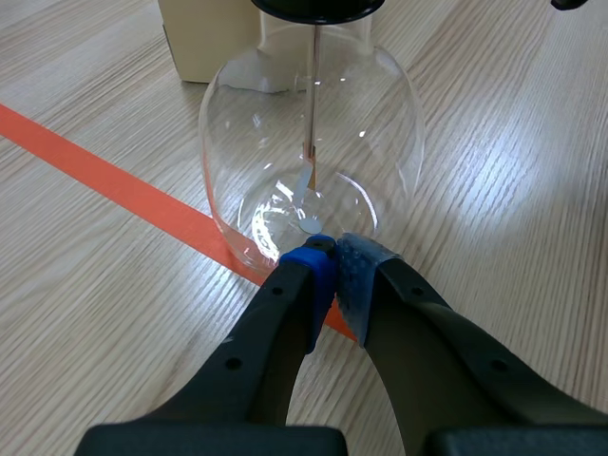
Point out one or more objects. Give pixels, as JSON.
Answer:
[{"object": "thin rod", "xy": [312, 85]}, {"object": "pale foil strip", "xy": [304, 182]}]

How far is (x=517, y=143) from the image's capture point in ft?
0.759

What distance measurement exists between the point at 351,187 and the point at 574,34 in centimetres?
25.0

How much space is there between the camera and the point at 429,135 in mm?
236

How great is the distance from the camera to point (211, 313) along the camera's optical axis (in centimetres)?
17.2

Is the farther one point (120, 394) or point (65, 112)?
point (65, 112)

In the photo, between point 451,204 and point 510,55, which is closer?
point 451,204

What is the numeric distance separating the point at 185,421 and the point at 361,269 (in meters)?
0.065

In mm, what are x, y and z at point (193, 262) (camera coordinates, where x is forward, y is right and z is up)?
(186, -56, -13)

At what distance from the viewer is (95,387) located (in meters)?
0.155

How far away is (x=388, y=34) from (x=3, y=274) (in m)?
0.305

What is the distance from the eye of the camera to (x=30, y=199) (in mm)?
208

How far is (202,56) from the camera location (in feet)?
0.834

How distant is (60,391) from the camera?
0.153 meters

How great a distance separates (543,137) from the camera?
0.771 ft

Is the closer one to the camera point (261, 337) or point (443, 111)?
point (261, 337)

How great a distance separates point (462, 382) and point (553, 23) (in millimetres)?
364

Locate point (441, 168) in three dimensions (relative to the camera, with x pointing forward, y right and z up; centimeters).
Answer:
(22.0, 7.9, 4.0)
